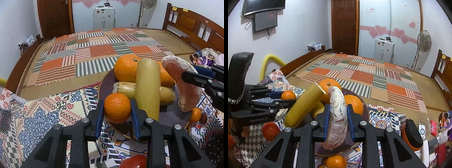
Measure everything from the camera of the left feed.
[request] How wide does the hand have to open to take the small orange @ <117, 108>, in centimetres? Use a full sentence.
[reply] A grasp on the small orange @ <117, 108> requires a jaw opening of about 3.1 cm.
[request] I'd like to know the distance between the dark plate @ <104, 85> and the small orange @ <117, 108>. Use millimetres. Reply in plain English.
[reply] Straight-line distance, the dark plate @ <104, 85> to the small orange @ <117, 108>: 95 mm.
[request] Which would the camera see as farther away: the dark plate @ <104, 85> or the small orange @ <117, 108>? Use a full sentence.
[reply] As for the dark plate @ <104, 85> and the small orange @ <117, 108>, the farther away is the dark plate.
